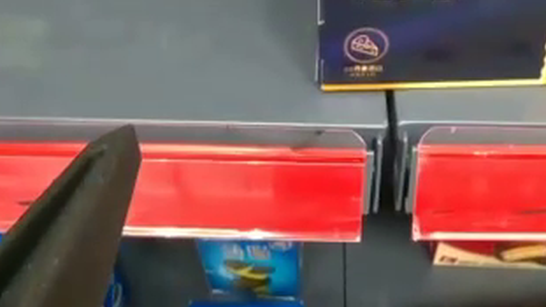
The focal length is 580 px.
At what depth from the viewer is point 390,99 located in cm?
24.2

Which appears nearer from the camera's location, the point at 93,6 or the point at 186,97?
the point at 186,97

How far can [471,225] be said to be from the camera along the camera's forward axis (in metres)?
0.233

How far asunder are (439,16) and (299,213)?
0.315 ft

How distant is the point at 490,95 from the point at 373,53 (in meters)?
0.054

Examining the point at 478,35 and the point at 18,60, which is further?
the point at 18,60

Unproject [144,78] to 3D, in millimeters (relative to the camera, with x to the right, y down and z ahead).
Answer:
(-55, -33, 255)

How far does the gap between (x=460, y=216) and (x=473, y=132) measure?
3.6cm

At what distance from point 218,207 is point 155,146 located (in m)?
0.036

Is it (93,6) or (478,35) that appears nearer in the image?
(478,35)

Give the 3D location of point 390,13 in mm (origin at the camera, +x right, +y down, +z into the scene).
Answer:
(44, -53, 213)

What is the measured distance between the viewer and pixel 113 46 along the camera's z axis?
0.883 feet

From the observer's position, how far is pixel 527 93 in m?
0.232

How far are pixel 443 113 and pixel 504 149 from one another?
29 mm

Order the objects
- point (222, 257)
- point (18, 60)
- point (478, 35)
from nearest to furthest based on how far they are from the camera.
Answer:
point (478, 35) < point (18, 60) < point (222, 257)

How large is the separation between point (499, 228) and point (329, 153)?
79 millimetres

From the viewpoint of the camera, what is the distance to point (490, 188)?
0.739 ft

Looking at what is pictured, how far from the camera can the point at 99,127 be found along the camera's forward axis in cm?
23.9

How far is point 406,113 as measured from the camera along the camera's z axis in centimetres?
23.1

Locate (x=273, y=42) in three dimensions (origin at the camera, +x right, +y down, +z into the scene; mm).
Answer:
(1, -50, 263)

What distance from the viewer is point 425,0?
0.208 metres

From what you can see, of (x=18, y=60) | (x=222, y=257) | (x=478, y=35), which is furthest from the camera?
(x=222, y=257)

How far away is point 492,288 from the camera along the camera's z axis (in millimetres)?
598
